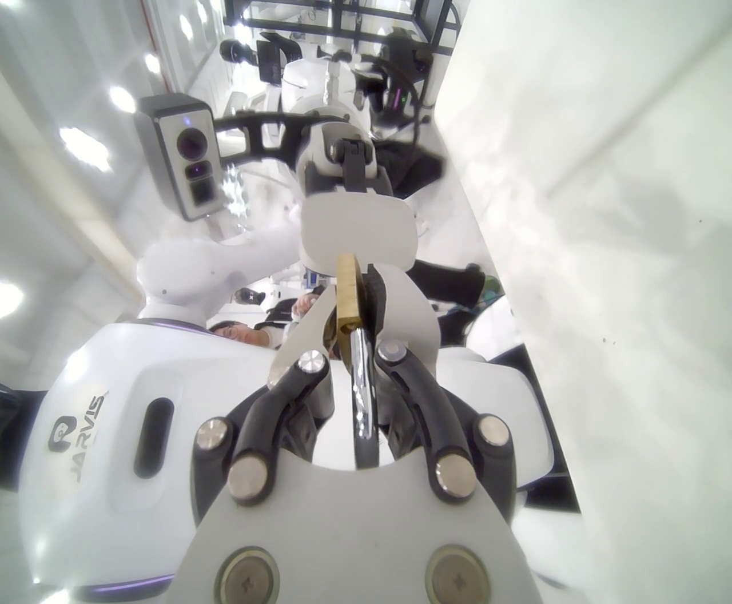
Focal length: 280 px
Range to the spot at pixel (111, 294), in centimetres? Answer in JSON.
=> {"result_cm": 333.2}
Which is closer: the padlock located at (346, 285), the spot at pixel (316, 242)? Answer in JSON.
=> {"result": "padlock located at (346, 285)"}
What depth would a depth sensor at the camera report for the spot at pixel (138, 30), in centimetres? Answer in JSON.
=> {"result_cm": 287.2}
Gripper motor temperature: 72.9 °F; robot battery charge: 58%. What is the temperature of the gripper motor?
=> The gripper motor temperature is 72.9 °F.
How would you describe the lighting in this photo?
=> The scene is brightly lit, with several glaring overhead lights on the left.
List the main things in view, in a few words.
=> Gripper, brass-coloured object, white robot body, camera, people, lights
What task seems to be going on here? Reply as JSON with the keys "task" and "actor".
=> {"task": "holding a small gold-coloured metal object", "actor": "robot gripper"}
